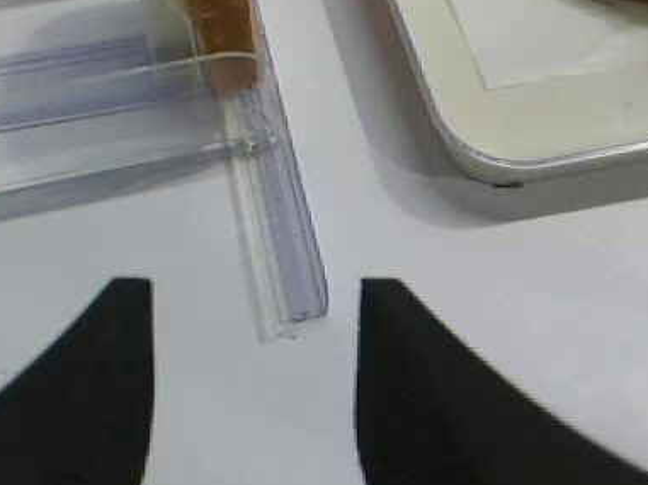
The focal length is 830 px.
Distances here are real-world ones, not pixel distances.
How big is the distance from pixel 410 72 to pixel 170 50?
10.2cm

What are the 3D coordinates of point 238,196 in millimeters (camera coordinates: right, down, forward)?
(-33, -18, 325)

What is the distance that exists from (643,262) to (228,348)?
0.15 meters

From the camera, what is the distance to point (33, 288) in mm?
307

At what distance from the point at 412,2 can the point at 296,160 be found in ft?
0.27

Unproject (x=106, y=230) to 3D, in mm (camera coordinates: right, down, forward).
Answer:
(-84, -4, 318)

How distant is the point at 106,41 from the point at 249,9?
0.349ft

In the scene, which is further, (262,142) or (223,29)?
(262,142)

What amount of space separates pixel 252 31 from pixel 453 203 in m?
0.10

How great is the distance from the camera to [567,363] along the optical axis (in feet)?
0.99

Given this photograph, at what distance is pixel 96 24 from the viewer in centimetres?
36.0

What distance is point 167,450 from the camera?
0.936 ft

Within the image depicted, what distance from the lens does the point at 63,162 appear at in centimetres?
32.9

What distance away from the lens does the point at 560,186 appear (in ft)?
1.08

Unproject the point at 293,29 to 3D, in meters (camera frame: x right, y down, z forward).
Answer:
(-0.013, -0.093, 0.360)

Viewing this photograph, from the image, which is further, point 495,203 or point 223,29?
point 495,203

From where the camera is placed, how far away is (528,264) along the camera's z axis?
1.041 feet

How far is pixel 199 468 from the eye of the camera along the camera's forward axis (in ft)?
0.93

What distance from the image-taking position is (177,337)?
30.1cm

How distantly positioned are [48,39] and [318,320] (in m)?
0.17
